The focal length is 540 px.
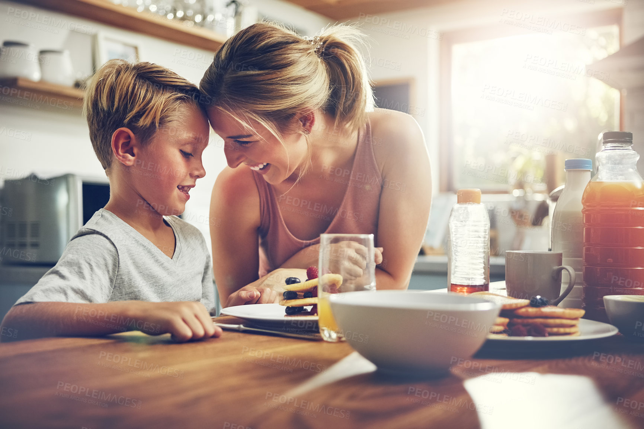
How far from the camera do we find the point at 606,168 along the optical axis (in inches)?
35.8

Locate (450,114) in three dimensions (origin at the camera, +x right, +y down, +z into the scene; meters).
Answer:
(0.94, -0.73, 3.95)

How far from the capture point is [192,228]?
1.34m

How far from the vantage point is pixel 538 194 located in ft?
11.1

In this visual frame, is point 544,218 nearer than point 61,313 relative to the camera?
No

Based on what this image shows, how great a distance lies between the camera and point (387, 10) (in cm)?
392

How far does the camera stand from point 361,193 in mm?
1476

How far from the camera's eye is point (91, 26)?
257 cm

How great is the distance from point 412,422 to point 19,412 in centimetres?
29

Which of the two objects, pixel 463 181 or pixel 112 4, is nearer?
pixel 112 4

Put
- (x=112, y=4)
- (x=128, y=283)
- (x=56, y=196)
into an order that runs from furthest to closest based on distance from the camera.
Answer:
1. (x=112, y=4)
2. (x=56, y=196)
3. (x=128, y=283)

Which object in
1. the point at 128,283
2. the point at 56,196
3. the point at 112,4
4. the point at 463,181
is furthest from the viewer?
the point at 463,181

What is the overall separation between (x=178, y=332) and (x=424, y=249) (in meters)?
2.61

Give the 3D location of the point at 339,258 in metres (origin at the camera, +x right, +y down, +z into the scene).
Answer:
(0.02, 0.06, 0.68)

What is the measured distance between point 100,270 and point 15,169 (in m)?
1.61

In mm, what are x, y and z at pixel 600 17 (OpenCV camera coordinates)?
(1772, -1253, 3432)

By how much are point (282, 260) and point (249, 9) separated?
2.14 m

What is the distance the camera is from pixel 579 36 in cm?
351

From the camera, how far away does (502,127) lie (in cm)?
377

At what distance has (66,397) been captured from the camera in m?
0.44

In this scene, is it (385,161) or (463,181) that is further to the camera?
(463,181)

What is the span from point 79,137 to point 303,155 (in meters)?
1.60

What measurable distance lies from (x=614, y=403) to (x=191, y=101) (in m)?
1.01
